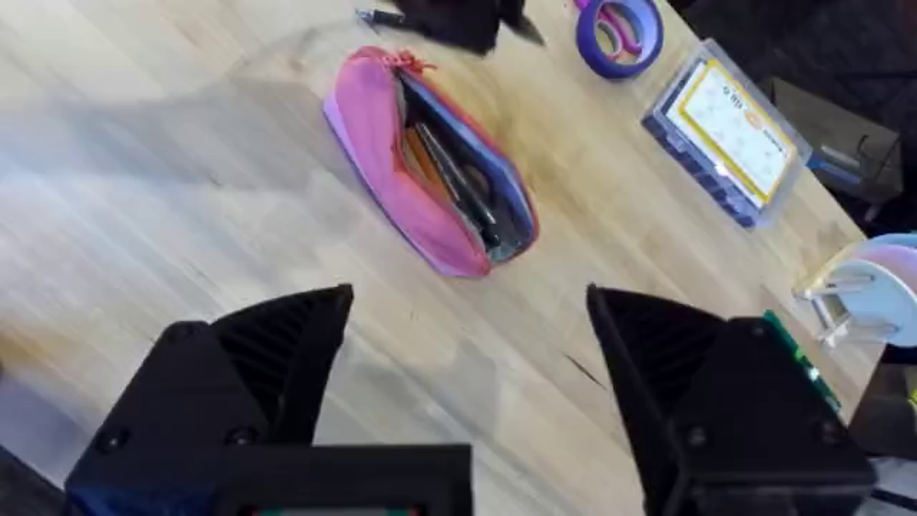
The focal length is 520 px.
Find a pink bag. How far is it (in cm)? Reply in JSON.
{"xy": [383, 91], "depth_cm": 41.7}
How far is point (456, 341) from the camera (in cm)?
49.9
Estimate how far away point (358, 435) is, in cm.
46.0
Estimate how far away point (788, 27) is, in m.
1.953
